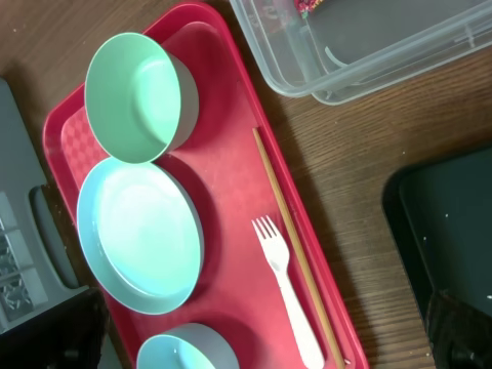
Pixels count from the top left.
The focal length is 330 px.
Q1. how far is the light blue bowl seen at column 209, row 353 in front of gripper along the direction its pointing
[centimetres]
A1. 16 cm.

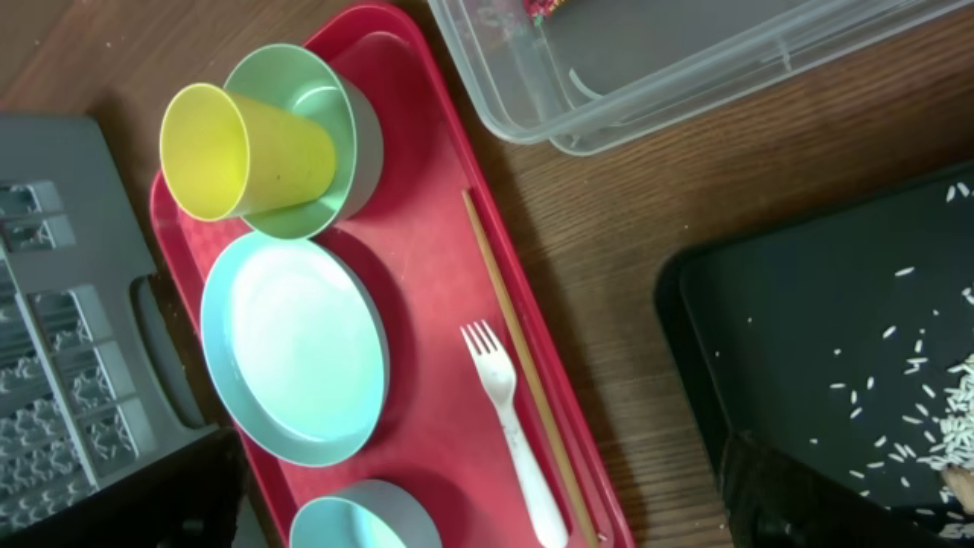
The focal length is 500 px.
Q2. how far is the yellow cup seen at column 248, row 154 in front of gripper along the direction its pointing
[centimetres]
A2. 19 cm.

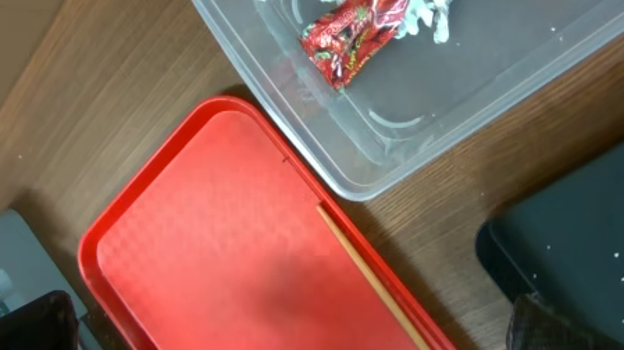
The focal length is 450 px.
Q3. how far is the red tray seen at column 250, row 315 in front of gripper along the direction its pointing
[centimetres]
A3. 26 cm.

